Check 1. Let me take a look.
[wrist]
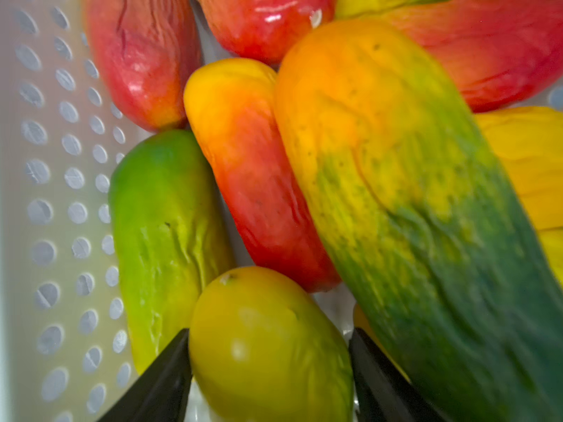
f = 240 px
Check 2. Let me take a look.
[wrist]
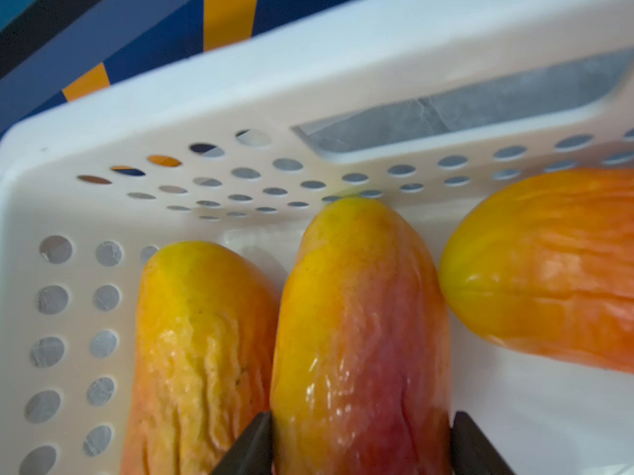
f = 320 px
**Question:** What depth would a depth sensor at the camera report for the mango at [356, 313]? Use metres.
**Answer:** It's about 0.078 meters away.

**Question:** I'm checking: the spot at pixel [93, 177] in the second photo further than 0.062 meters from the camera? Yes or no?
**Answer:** Yes.

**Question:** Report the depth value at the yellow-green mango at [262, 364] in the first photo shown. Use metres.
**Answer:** Estimated at 0.068 meters.

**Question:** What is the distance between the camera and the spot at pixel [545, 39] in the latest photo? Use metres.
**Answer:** I'd say 0.050 meters.

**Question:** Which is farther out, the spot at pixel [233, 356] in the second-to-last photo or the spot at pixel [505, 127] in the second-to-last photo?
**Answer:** The more distant is the spot at pixel [505, 127] in the second-to-last photo.

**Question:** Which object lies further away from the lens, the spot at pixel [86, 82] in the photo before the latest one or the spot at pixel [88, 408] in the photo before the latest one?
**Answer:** I'd go with the spot at pixel [86, 82] in the photo before the latest one.

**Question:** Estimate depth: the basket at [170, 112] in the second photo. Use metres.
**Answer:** Looks like 0.083 meters.

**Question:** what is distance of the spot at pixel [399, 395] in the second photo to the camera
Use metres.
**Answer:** The camera is 0.073 meters from the spot at pixel [399, 395] in the second photo.

